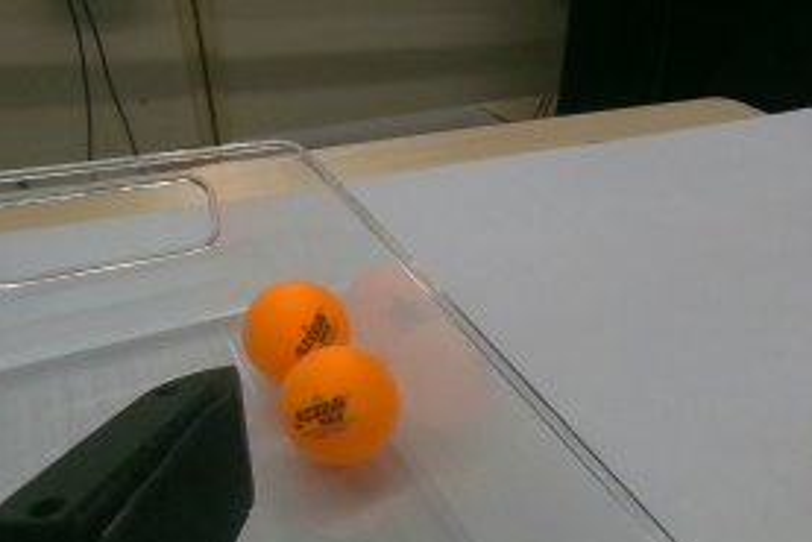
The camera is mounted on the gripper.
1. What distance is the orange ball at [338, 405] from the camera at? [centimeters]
20.4
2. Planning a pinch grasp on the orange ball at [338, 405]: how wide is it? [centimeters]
3.8
